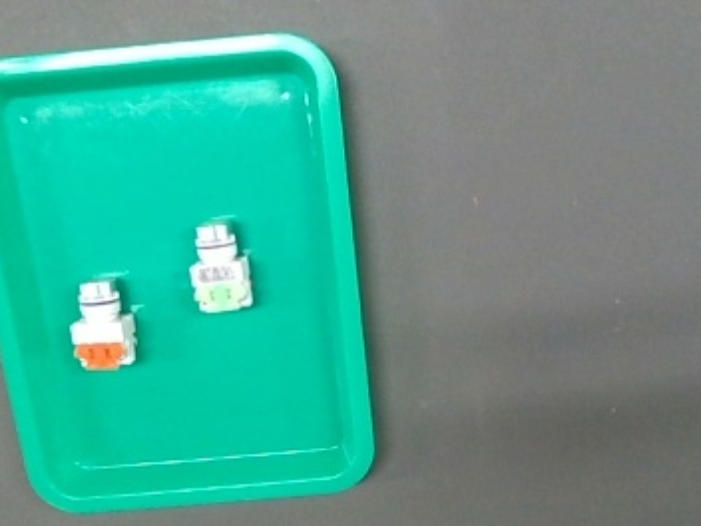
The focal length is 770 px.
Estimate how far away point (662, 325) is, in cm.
58.5
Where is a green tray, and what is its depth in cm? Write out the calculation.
Position in the image: (98, 156)
Edge pixels: (139, 47), (183, 505)
Span in the image = √((183 − 139)² + (505 − 47)²) = 460 px
Physical span ≈ 33.1 cm
Distance = focal length × physical span ÷ span in the image = 770 × 33.1 ÷ 460 = 55.4 cm
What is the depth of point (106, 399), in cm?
59.2
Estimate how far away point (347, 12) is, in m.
0.53
